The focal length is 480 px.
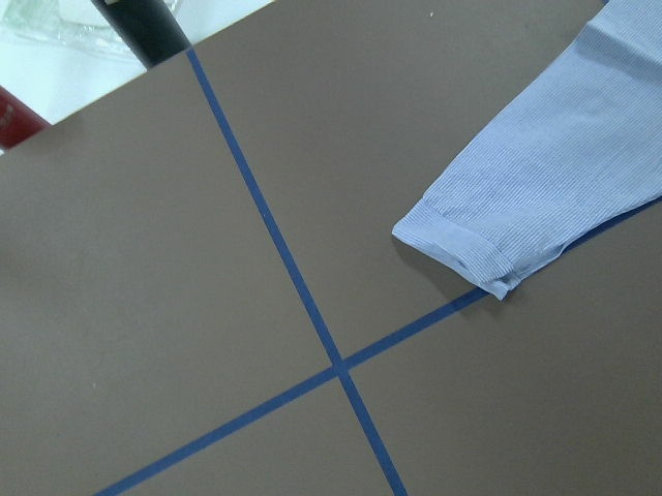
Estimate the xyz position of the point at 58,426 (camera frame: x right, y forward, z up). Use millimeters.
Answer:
(-259, 455, -167)

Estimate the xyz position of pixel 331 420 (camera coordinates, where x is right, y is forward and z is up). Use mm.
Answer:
(0, 412, -145)

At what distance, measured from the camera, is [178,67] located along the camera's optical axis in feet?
1.834

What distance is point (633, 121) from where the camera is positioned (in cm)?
44.0

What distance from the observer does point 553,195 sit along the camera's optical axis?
0.435 meters

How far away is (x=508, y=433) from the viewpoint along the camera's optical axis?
0.384m

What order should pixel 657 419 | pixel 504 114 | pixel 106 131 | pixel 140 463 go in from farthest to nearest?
pixel 106 131 → pixel 504 114 → pixel 140 463 → pixel 657 419

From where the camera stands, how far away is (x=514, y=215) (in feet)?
1.408

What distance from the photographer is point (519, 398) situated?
1.279ft

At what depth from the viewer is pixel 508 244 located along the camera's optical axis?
415 millimetres

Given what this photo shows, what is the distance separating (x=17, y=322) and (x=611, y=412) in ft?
1.840

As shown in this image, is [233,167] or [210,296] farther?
[233,167]

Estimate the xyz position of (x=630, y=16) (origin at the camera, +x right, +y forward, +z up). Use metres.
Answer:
(0.294, 0.471, 0.232)

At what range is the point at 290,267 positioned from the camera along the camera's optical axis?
0.461 m

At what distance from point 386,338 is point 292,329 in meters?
0.086

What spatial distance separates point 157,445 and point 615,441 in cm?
38.2

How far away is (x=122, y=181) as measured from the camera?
0.527 meters

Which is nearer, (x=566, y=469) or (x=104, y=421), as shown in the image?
(x=566, y=469)

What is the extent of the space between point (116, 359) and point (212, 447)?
0.430ft

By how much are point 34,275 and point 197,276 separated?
0.612ft

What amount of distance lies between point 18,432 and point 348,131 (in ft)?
1.435

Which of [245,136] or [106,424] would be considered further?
[245,136]

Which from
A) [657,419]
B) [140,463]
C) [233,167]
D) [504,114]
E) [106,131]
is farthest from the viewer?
[106,131]
